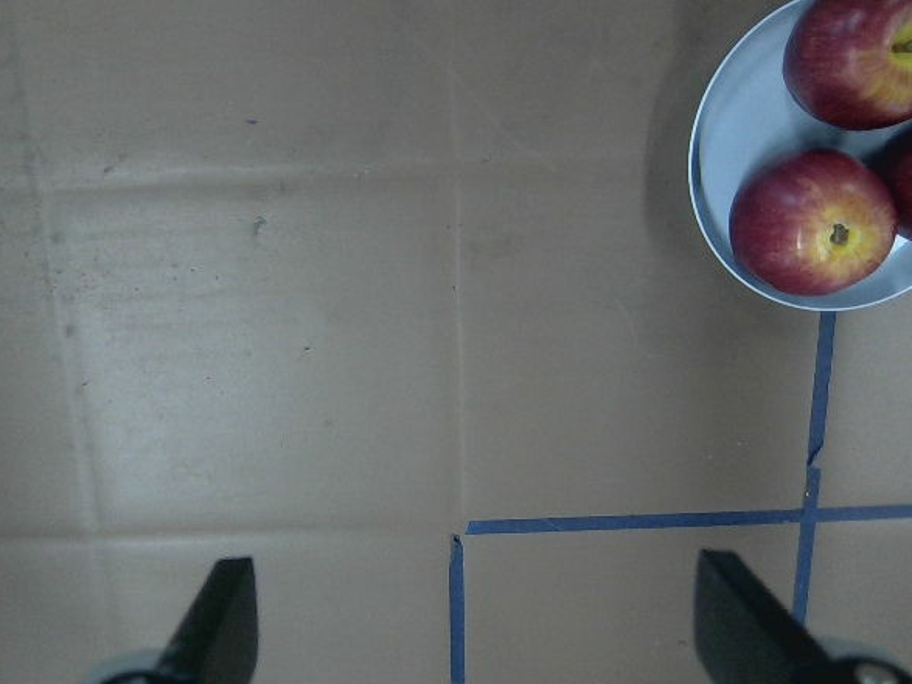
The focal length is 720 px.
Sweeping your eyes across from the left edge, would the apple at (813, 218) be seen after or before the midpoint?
after
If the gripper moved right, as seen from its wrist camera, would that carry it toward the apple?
yes
